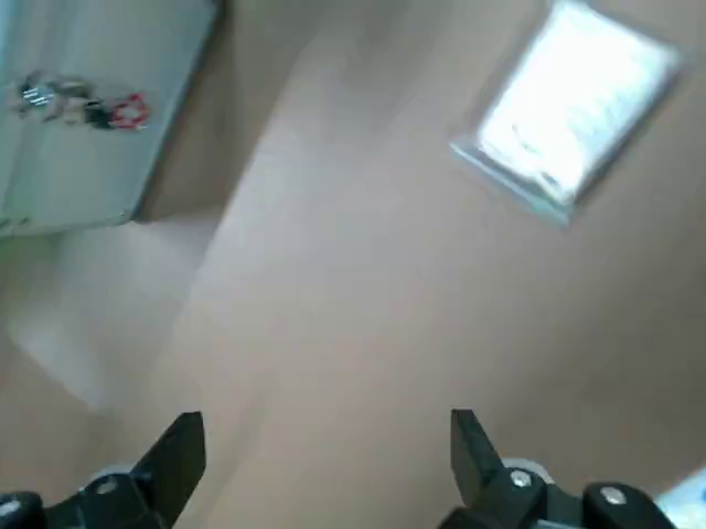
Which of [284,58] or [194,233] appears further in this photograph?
[194,233]

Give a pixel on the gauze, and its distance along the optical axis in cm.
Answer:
(573, 97), 26.7 cm

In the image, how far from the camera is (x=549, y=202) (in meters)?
0.296

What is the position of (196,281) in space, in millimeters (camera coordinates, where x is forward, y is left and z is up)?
(425, 157, -15)

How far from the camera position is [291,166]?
362 mm

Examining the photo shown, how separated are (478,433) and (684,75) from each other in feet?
0.881

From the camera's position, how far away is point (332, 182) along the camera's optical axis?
35.2cm

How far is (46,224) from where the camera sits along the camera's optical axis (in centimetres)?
34.6

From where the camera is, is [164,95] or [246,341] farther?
[246,341]

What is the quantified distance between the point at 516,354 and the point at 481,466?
23.8cm

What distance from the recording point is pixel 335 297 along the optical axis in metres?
0.372

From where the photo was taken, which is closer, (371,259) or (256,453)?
(371,259)

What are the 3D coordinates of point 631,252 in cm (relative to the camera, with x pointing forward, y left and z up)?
(28.4, -18.5, 0.9)

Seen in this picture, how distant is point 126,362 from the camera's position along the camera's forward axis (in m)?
0.487

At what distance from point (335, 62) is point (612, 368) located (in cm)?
30.6

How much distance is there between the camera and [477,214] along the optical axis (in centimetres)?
31.5

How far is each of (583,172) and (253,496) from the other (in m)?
0.440

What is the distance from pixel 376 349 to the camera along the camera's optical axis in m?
0.367
